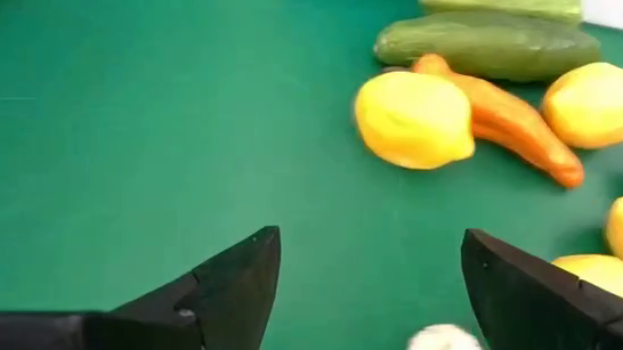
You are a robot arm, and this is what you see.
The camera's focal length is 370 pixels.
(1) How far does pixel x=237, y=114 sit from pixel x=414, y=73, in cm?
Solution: 10.4 cm
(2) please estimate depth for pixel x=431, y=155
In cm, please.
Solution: 19.3 cm
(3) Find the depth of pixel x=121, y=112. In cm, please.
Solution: 21.3 cm
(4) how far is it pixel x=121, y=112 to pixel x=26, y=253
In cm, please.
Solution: 8.5 cm
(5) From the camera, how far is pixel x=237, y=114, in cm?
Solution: 22.0 cm
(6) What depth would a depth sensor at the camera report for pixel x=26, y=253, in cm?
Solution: 17.1 cm
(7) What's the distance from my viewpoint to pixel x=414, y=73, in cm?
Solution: 20.1 cm
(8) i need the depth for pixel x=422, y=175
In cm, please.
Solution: 21.1 cm
